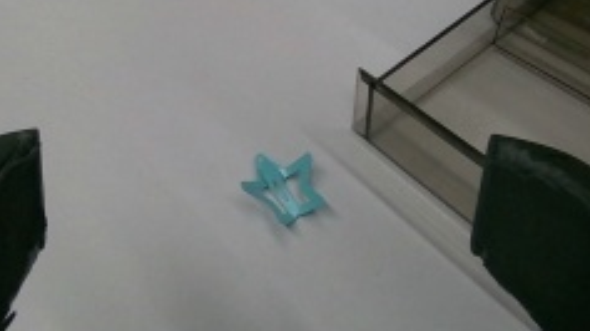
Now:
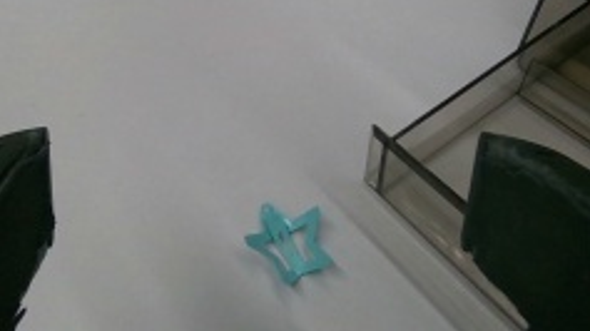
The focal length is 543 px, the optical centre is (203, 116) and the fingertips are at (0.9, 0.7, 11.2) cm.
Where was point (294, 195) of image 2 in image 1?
[284, 143]
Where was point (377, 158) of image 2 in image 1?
[363, 102]
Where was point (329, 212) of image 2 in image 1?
[320, 158]
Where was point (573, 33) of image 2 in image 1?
out of view
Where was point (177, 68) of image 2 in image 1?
[167, 35]
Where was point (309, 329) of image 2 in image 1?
[307, 266]
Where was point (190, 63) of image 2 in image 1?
[178, 30]
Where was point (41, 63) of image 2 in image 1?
[33, 38]
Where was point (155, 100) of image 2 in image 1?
[147, 66]
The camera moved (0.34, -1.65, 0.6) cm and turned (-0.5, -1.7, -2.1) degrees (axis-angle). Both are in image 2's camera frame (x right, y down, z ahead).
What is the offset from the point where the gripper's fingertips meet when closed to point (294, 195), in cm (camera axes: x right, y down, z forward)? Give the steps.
Same point in image 1: (284, 143)
Lens distortion: small
With the camera's turn undone = (284, 143) rotated by (0.5, 1.7, 2.1) degrees = (300, 142)
Disparity in y = 142 - 195 = -53 px
Pixels from centre = 142 - 116 = 26 px
Depth = (focal length * move down - pixels from centre * move ahead) / disparity = (543 * (-1.65) - 26 * 0.6) / (-53) = (-895.95 - 15.6) / (-53) = -911.55 / (-53) = 17.2 cm
Right of the camera = (x - centre x) * depth / focal length = (294 - 203) * 17.2 / 543 = 2.9 cm
Down from the camera = (y - centre y) * depth / focal length = (195 - 116) * 17.2 / 543 = 2.5 cm
Offset = (right, down, depth) - fingertips = (2.9, 2.5, 17.2) - (0.9, 0.7, 11.2) = (2.0, 1.8, 6.0) cm
Between the fingers? no
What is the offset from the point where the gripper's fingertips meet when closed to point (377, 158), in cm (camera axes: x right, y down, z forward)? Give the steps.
Same point in image 1: (363, 102)
Lens distortion: small
With the camera's turn undone = (363, 102) rotated by (0.5, 1.7, 2.1) degrees = (381, 103)
Disparity in y = 103 - 158 = -55 px
Pixels from centre = 103 - 116 = -13 px
Depth = (focal length * move down - pixels from centre * move ahead) / disparity = (543 * (-1.65) - (-13) * 0.6) / (-55) = (-895.95 - (-7.8)) / (-55) = -888.15 / (-55) = 16.1 cm
Right of the camera = (x - centre x) * depth / focal length = (377 - 203) * 16.1 / 543 = 5.2 cm
Down from the camera = (y - centre y) * depth / focal length = (158 - 116) * 16.1 / 543 = 1.2 cm
Offset = (right, down, depth) - fingertips = (5.2, 1.2, 16.1) - (0.9, 0.7, 11.2) = (4.3, 0.5, 4.9) cm
Between the fingers? no
